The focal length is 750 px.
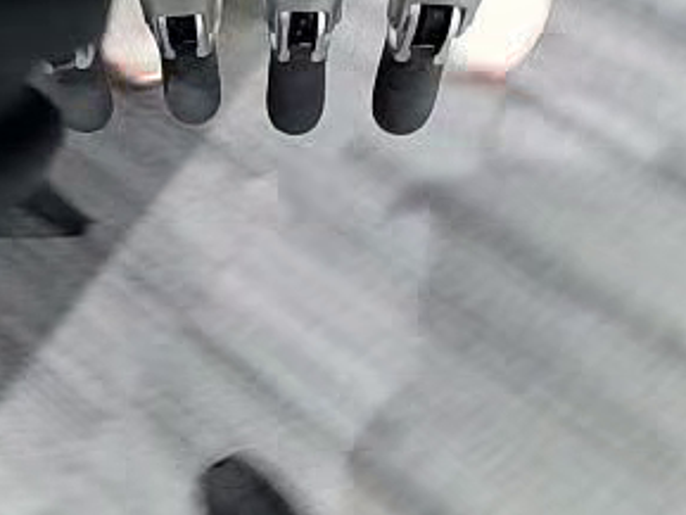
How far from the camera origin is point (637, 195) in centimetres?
66.5

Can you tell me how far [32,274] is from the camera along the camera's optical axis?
2.065ft

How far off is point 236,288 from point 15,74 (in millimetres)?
579

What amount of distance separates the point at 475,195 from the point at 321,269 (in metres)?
0.147

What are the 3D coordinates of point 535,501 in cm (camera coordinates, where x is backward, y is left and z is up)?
(-59.5, -14.0, -18.1)

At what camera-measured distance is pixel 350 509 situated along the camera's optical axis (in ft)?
1.932

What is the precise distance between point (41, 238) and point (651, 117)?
54.2 cm

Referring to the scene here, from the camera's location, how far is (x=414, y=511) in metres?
0.590

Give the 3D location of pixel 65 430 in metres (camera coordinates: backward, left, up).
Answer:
(-0.600, 0.228, -0.143)

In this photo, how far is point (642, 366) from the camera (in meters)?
0.625

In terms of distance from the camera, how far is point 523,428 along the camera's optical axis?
609 mm

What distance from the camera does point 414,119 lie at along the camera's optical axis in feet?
0.625

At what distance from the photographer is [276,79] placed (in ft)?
0.611

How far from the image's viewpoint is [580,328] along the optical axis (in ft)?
2.074

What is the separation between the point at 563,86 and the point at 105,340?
45.8cm

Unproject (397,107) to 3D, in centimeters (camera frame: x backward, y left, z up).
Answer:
(-18.5, -1.3, 3.7)

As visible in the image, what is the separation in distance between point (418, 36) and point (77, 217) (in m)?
0.546

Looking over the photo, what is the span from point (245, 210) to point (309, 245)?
65 mm
